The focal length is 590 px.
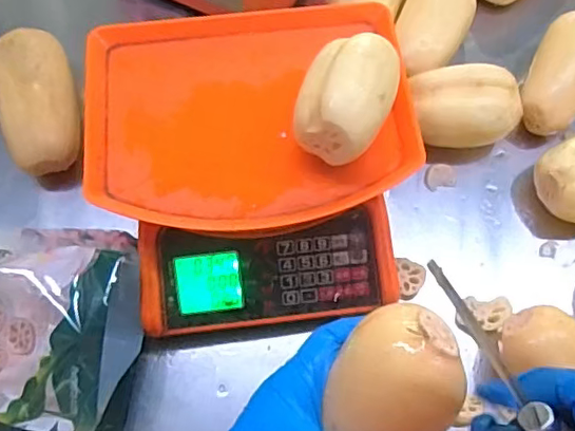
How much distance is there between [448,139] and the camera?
0.596 metres

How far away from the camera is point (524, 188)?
62.9 centimetres

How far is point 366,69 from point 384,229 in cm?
14.3

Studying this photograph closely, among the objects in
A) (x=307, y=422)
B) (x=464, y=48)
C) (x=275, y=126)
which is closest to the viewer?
(x=307, y=422)

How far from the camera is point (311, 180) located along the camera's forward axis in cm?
50.3

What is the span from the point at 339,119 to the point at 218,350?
248 mm

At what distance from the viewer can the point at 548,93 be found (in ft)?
1.998

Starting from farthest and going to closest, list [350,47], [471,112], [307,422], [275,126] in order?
[471,112], [275,126], [350,47], [307,422]

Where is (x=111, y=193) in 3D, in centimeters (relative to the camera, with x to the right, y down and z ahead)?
(-14.7, -1.8, 49.7)

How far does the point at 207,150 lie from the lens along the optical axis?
516 millimetres

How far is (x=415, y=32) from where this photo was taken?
0.635 m

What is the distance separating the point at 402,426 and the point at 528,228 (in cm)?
38.1

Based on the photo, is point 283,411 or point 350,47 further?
point 350,47

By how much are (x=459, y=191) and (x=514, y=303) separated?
128 millimetres

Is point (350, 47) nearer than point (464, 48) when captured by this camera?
Yes

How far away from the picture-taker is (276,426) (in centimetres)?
32.9

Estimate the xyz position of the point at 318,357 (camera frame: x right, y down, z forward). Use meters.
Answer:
(0.018, 0.084, 0.347)

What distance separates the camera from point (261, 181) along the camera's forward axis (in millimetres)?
503

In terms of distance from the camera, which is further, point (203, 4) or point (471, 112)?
point (203, 4)

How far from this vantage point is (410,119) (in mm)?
518

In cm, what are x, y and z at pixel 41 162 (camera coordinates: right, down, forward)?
(-24.8, -5.4, 60.3)

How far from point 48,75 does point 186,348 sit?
1.041 ft

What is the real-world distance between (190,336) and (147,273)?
0.080m
